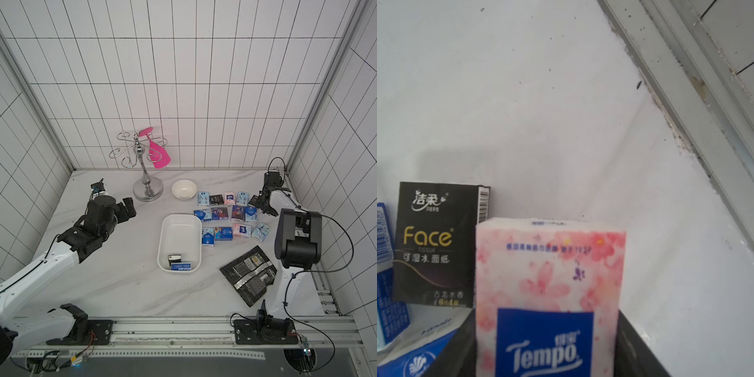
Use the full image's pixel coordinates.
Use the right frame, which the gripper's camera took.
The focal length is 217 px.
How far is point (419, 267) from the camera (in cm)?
11.5
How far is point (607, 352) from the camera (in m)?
0.071
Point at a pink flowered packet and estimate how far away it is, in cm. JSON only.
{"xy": [547, 269], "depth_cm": 6.7}
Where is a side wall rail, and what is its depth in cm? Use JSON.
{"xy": [731, 161], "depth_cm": 14.2}
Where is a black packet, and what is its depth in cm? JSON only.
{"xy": [437, 241], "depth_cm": 11.5}
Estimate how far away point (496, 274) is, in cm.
6.7
